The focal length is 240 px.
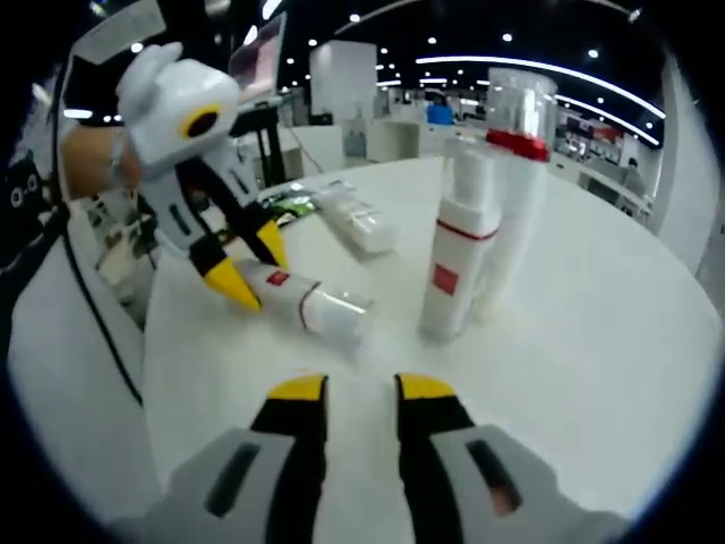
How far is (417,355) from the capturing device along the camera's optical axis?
0.470 ft

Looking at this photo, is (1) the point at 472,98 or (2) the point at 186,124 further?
(1) the point at 472,98

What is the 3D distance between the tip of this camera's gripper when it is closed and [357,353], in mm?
24

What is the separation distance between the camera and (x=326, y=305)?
0.141 m

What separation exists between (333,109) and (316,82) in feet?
2.364

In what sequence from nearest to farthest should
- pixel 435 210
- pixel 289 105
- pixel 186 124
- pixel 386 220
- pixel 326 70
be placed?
pixel 186 124 → pixel 386 220 → pixel 435 210 → pixel 326 70 → pixel 289 105

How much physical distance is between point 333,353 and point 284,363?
3.3 centimetres

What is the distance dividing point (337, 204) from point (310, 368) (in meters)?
0.196

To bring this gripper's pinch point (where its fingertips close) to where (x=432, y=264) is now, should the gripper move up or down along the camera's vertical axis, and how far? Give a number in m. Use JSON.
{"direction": "up", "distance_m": 0.059}

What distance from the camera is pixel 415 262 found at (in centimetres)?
22.2

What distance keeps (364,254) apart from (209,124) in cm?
17.9

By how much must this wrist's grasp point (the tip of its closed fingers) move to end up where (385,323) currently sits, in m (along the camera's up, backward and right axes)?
(0.018, -0.038, 0.005)

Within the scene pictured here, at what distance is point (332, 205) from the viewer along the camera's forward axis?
28.2cm

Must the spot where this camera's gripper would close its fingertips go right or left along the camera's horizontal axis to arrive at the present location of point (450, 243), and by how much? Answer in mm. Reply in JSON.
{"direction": "right", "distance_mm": 31}

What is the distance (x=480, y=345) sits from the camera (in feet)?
0.476

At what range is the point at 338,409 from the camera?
116 mm

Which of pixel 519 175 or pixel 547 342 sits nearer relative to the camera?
pixel 519 175

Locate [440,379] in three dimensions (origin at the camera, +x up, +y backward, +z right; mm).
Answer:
(-66, -129, 47)

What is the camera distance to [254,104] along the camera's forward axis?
0.364 meters

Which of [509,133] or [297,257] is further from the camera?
[297,257]

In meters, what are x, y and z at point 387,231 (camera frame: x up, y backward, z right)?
(0.037, -0.222, 0.024)

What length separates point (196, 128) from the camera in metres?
0.094

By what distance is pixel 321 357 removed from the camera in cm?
14.4

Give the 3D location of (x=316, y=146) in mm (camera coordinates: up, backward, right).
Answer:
(1037, -1770, -388)

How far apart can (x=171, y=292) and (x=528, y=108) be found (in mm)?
329

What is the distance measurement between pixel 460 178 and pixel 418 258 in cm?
13.6

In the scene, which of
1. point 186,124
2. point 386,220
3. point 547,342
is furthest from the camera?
point 386,220
